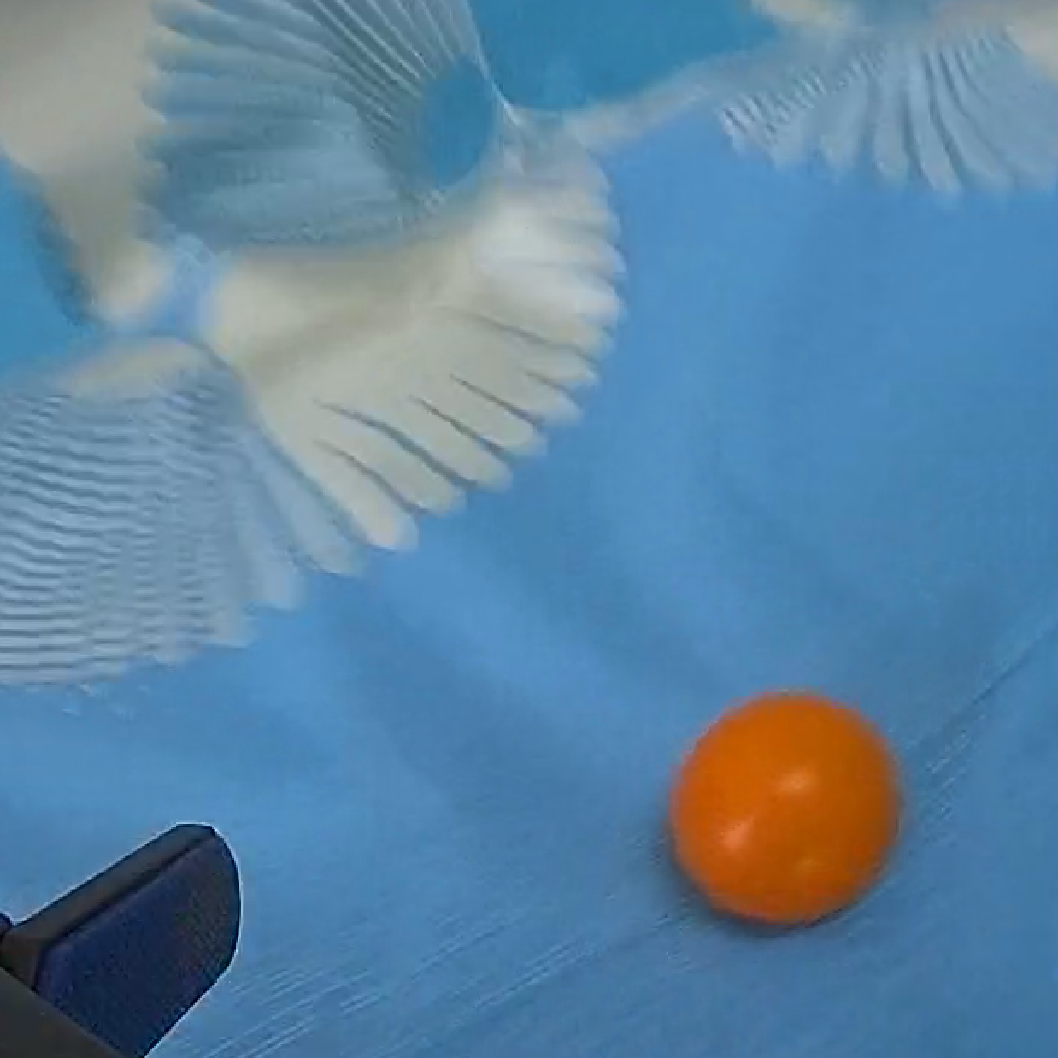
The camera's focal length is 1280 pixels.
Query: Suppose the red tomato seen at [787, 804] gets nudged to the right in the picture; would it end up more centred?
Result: no
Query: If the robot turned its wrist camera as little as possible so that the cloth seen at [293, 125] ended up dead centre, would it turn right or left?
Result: left
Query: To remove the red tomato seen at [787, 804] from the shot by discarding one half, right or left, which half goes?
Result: right
